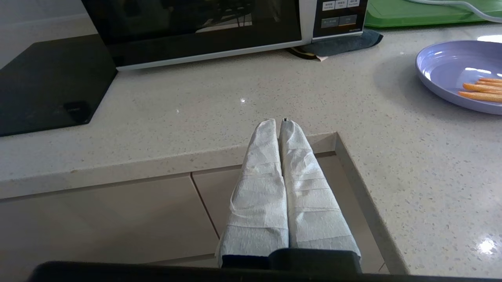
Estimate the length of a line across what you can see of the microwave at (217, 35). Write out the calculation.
Physical span ≈ 46.7 cm
Edge pixels: (99, 35), (349, 35)
Span in pixels = 349 - 99 = 250 px
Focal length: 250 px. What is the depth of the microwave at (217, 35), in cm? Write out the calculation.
Distance from the camera = focal length × physical span / span in pixels = 250 × 46.7 / 250 = 46.7 cm
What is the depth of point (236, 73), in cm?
49.5
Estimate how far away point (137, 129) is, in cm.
40.1
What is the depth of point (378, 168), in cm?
30.4
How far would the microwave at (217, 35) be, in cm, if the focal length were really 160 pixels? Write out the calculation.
Distance from the camera = focal length × physical span / span in pixels = 160 × 46.7 / 250 = 29.9 cm
